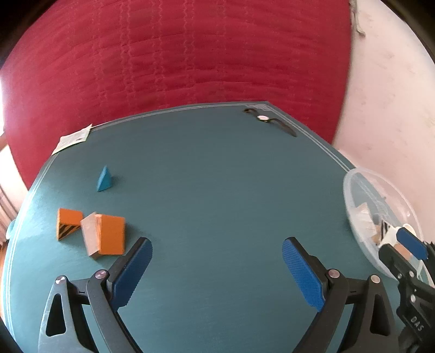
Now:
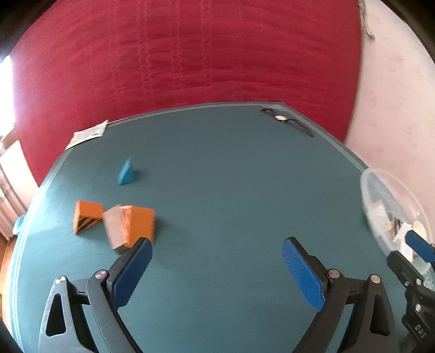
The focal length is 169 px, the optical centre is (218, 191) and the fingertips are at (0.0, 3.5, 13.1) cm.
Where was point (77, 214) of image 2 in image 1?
[58, 222]
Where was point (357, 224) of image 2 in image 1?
[338, 229]
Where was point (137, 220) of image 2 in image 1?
[108, 228]
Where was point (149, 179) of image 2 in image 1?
[125, 185]
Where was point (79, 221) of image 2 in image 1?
[60, 228]
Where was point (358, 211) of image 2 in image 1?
[341, 215]
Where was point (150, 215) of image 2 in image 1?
[120, 223]
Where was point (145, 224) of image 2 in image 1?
[116, 232]
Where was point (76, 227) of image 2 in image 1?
[58, 234]
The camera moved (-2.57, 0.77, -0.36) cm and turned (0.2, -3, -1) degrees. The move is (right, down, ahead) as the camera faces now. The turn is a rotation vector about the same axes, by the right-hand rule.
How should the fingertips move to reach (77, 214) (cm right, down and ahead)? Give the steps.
Same point in image 1: (58, 222)
Lens distortion: too large to triangulate
Estimated depth ≈ 15.9 cm
Right of the camera ≈ -18.3 cm
Down from the camera ≈ 3.1 cm
Offset = (right, down, depth) - fingertips = (-18.3, 3.1, 15.9) - (0.0, 3.5, 13.1) = (-18.3, -0.4, 2.8) cm
Is that point where the fingertips would close? no
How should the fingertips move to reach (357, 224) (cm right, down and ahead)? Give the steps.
Same point in image 1: (338, 229)
Lens distortion: too large to triangulate
Estimated depth ≈ 17.7 cm
Right of the camera ≈ 19.8 cm
Down from the camera ≈ 4.7 cm
Offset = (right, down, depth) - fingertips = (19.8, 4.7, 17.7) - (0.0, 3.5, 13.1) = (19.8, 1.2, 4.6) cm
Is that point where the fingertips would close? no
